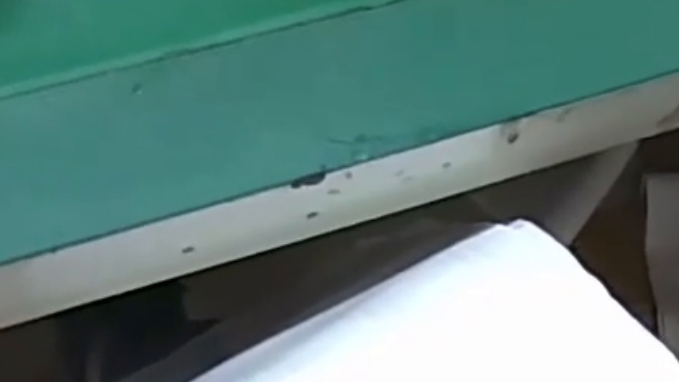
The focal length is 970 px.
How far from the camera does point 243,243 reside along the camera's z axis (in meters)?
0.322

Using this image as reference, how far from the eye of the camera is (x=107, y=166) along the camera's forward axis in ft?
0.933

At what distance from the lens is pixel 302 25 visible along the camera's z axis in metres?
0.319

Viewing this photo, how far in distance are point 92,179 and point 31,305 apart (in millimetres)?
64

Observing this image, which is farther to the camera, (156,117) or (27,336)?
(27,336)

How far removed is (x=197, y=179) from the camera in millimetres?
288

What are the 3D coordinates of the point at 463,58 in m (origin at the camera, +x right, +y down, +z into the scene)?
(0.040, -0.043, 0.308)

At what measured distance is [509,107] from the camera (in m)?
0.301

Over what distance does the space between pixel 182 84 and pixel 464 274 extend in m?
0.112

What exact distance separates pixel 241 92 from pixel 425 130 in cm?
5.9

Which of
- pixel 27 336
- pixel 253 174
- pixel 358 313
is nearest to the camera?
pixel 253 174

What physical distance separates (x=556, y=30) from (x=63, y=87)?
0.158 m

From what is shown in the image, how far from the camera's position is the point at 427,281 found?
33.0 centimetres

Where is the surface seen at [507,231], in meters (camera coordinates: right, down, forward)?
(0.059, 0.014, 0.339)

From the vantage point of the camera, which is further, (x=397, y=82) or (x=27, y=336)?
(x=27, y=336)

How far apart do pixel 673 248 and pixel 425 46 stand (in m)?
0.812

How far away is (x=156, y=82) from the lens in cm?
30.1

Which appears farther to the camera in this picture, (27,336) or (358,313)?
(27,336)

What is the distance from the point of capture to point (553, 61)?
30.6 centimetres

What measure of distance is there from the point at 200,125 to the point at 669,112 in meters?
0.163

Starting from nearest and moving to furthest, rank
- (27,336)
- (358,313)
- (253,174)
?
(253,174), (358,313), (27,336)

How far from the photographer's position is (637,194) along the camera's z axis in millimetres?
1066

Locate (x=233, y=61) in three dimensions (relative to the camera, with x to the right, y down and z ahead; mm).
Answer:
(-34, -42, 310)
